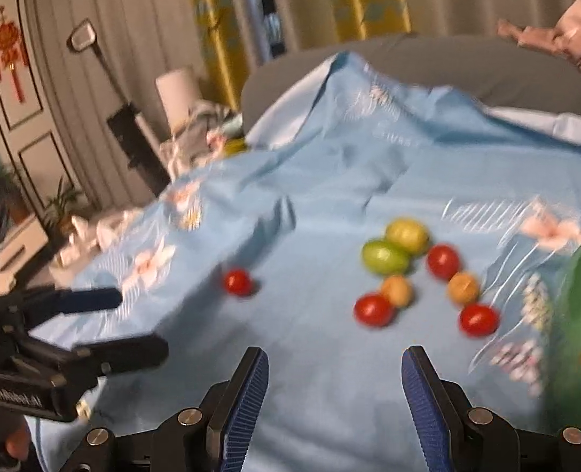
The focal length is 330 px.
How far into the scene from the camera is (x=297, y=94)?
25.34 inches

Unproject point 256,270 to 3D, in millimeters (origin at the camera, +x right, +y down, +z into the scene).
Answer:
(-36, 36, 343)

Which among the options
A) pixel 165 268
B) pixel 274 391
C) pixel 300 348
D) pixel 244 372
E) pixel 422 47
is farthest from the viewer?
pixel 422 47

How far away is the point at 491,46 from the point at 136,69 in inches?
60.32

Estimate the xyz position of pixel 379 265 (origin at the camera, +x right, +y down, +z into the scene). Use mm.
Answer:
(76, 24, 273)

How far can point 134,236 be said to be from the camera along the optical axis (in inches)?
19.82

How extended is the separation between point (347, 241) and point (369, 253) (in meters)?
0.066

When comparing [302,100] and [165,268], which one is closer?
[165,268]

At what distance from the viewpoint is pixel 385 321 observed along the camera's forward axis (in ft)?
0.754

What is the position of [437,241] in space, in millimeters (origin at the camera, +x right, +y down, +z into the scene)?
(141, 4, 296)

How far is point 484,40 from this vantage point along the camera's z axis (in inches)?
18.71

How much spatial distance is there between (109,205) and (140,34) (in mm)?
1272

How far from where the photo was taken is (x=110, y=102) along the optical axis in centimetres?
154.2

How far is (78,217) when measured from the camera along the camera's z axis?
83.72 inches

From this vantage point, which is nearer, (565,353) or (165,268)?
(565,353)

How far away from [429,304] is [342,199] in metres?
0.163

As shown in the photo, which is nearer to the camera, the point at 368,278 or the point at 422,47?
the point at 368,278

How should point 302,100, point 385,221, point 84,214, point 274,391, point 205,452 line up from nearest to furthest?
point 205,452 → point 274,391 → point 385,221 → point 302,100 → point 84,214

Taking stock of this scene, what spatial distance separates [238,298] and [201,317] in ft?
0.138

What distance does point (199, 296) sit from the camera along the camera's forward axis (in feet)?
0.966

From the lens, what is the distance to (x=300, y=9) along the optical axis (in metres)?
0.907

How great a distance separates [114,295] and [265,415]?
0.149 metres

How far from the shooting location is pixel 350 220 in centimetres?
35.9
